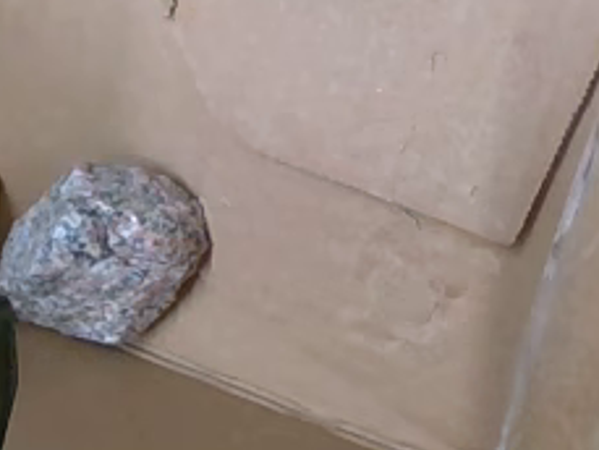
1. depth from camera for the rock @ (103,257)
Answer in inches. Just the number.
10.4
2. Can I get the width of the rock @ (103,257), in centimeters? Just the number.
4.6
